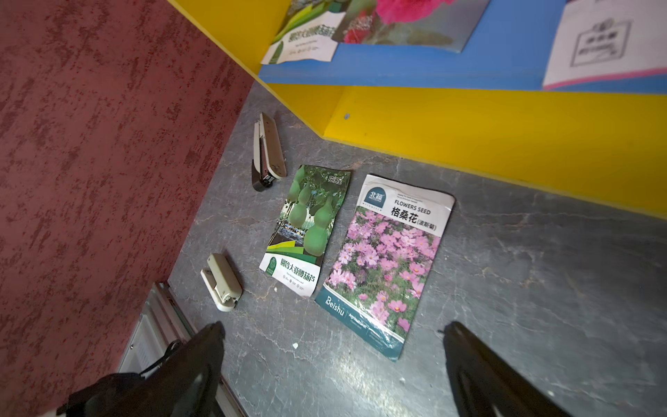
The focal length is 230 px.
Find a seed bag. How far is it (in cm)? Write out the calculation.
Position in the image: (369, 294)
Opposite edges: (342, 248), (426, 279)
Span in the image = sqrt((426 - 342)^2 + (279 - 248)^2) = 90 px
Real span ≈ 10.2 cm
Distance from the camera = focal length * real span / span in the image = 230 * 10.2 / 90 = 26.1 cm
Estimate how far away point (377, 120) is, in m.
0.322
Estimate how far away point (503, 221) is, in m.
0.219
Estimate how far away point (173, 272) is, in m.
0.550
